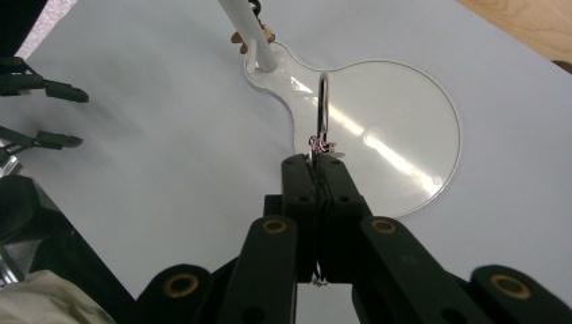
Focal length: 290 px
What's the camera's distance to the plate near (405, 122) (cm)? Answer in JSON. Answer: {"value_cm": 30.4}
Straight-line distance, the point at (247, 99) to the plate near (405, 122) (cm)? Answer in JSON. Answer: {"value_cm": 17.9}
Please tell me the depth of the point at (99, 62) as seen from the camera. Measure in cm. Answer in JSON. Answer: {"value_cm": 39.4}
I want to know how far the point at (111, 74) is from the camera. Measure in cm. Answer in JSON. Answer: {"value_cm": 38.8}
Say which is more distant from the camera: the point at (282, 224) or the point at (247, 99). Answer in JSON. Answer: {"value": "point at (247, 99)"}
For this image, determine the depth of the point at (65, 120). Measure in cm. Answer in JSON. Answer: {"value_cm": 39.5}
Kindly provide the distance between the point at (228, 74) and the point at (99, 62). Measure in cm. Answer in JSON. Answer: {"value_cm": 18.8}
